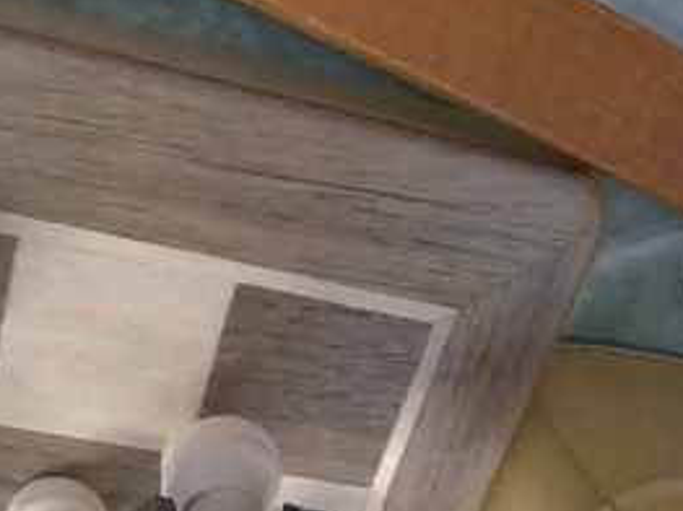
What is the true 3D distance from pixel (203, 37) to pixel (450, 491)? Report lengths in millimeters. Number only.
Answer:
82
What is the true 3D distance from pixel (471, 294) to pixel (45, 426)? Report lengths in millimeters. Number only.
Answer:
66
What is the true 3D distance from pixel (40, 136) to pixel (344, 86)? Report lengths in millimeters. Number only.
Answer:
43
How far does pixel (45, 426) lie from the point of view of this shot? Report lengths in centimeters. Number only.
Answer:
16.4
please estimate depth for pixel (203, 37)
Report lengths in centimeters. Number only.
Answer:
17.2
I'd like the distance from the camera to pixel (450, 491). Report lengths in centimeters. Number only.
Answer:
18.4
